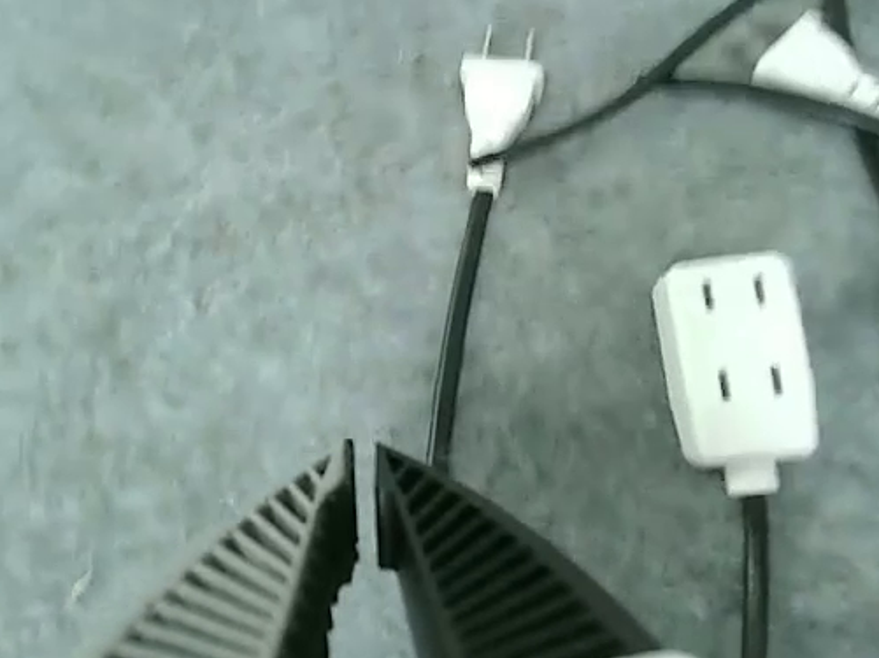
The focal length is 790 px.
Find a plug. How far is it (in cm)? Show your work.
Position in the image: (727, 309)
Endpoints: (717, 258), (759, 493)
Size in the image = sqrt((759 - 717)^2 + (493 - 258)^2) = 239 px
Actual size: about 5.7 cm
Depth = focal length * actual size / size in the image = 790 * 5.7 / 239 = 18.8 cm
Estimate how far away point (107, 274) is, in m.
0.23
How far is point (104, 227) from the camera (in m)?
0.23
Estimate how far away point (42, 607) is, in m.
0.20
